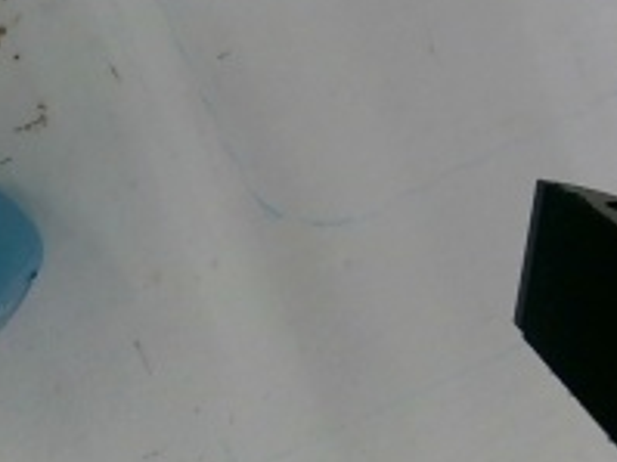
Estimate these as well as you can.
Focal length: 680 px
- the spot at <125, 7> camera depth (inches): 9.0
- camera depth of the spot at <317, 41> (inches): 9.5
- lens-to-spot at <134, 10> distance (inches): 9.0
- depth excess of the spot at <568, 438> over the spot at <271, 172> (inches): 1.6
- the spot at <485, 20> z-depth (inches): 9.9
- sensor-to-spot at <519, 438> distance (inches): 11.3
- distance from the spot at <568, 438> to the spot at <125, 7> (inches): 9.3
